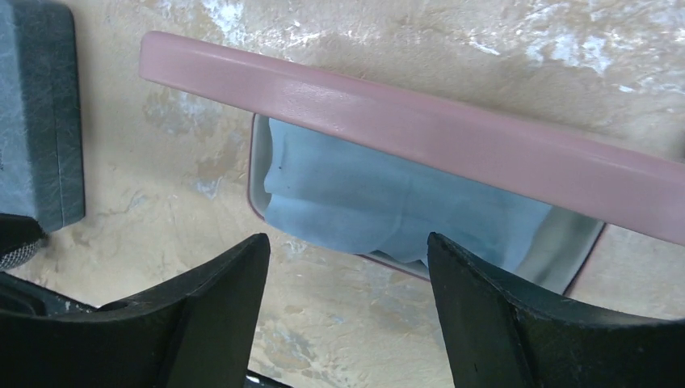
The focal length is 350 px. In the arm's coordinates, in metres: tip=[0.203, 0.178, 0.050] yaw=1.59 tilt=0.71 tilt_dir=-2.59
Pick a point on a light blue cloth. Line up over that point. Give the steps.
Light blue cloth: at (363, 201)
Going straight down, the gripper lands at: (372, 236)
Error right in the picture ≈ -0.007 m
Error up in the picture ≈ 0.017 m
Picture right, in the arm's axes = (cos(yaw), sin(yaw)) = (cos(1.59), sin(1.59)) = (-0.019, 1.000)
Picture up, in the arm's axes = (-sin(yaw), cos(yaw)) = (-1.000, -0.019)
Move = error right × picture right + error up × picture up = -0.007 × (-0.019, 1.000) + 0.017 × (-1.000, -0.019) = (-0.017, -0.007) m
Target = tip + move = (0.203, 0.178) + (-0.017, -0.007) = (0.186, 0.171) m
Distance to move = √((-0.017)² + (-0.007)²) = 0.018 m
Lined up to begin with (within 0.02 m)? 0.018 < 0.02, so yes
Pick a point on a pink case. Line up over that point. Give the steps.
Pink case: at (603, 181)
Going straight down, the gripper lands at: (372, 236)
Error right in the picture ≈ 0.076 m
Error up in the picture ≈ 0.046 m
Picture right, in the arm's axes = (cos(yaw), sin(yaw)) = (cos(1.59), sin(1.59)) = (-0.019, 1.000)
Picture up, in the arm's axes = (-sin(yaw), cos(yaw)) = (-1.000, -0.019)
Move = error right × picture right + error up × picture up = 0.076 × (-0.019, 1.000) + 0.046 × (-1.000, -0.019) = (-0.047, 0.075) m
Target = tip + move = (0.203, 0.178) + (-0.047, 0.075) = (0.156, 0.253) m
Distance to move = √((-0.047)² + 0.075²) = 0.089 m
Lined up to begin with (within 0.02 m)? 0.089 ≥ 0.02, so no
